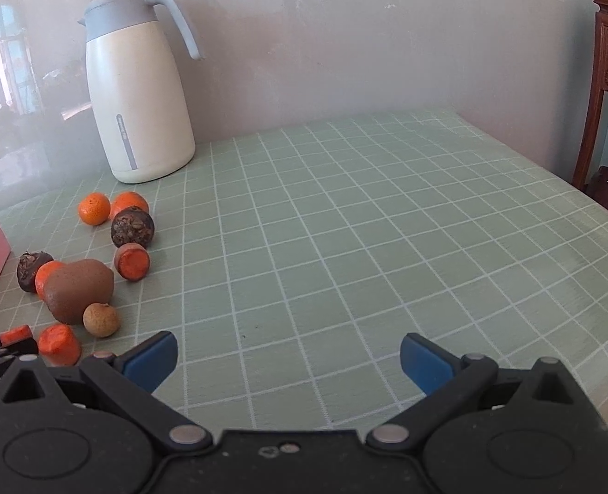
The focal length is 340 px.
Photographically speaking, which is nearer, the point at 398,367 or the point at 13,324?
the point at 398,367

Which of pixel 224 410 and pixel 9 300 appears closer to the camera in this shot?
pixel 224 410

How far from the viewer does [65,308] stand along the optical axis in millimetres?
209

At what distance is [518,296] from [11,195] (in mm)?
771

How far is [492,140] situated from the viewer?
1.539 ft

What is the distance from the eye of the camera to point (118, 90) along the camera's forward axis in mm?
352

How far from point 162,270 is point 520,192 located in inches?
14.97

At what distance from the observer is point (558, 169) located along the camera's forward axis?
0.784 m

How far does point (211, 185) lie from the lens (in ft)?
1.298

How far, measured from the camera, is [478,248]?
0.262m

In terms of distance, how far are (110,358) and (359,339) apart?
15.4cm

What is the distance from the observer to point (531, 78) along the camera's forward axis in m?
0.610

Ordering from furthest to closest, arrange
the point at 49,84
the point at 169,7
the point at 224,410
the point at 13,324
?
the point at 49,84
the point at 169,7
the point at 13,324
the point at 224,410

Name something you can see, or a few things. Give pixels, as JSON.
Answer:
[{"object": "dark wooden chair", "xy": [603, 40]}]

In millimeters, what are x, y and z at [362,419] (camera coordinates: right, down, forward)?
(31, 89, 162)

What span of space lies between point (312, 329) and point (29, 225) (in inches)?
17.36

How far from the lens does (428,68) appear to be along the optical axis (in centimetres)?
55.8

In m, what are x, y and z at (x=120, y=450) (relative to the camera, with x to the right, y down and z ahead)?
(-0.031, 0.035, 0.045)
